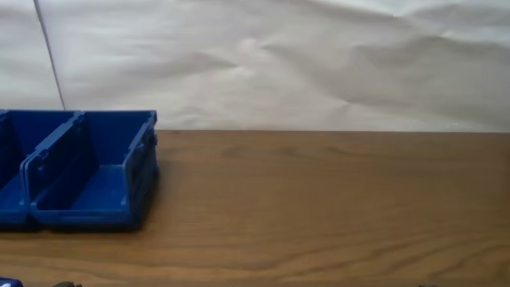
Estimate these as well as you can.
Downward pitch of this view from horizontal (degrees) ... 25
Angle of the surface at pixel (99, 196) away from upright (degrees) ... 89
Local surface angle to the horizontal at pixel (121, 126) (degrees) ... 87
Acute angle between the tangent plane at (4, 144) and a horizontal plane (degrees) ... 89
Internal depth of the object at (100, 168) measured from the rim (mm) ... 80
